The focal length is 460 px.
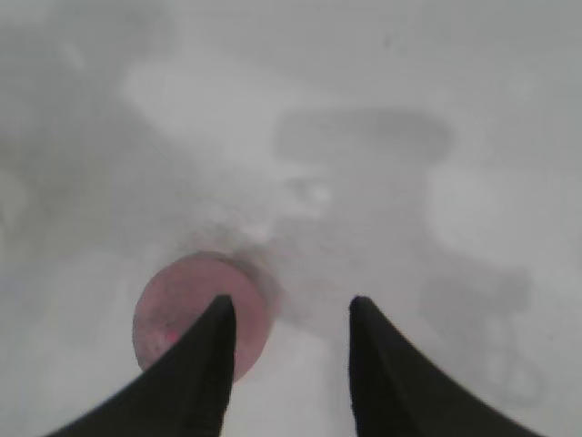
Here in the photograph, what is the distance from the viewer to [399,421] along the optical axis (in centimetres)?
7.6

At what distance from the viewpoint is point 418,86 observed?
0.222 m

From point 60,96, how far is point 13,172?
48mm

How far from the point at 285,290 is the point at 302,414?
2.45 inches

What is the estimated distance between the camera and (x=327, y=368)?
0.758 ft

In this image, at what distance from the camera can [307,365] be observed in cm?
23.2

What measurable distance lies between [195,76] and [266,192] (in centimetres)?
6.9

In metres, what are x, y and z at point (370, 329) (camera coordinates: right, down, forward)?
(0.017, 0.026, 0.101)

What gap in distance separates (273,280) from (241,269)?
0.017m

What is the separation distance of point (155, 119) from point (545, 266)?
7.91 inches

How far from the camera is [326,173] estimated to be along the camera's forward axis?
229 mm

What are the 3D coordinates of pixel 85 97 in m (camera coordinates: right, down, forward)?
(-0.109, -0.058, 0.245)

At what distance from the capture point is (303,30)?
0.758 ft

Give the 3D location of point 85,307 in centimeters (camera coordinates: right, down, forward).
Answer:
(-10.9, 5.2, 24.7)

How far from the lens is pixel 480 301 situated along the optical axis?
0.221 metres

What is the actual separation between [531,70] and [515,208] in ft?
0.208

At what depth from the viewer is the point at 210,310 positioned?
0.359ft

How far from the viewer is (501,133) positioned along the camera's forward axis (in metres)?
0.218
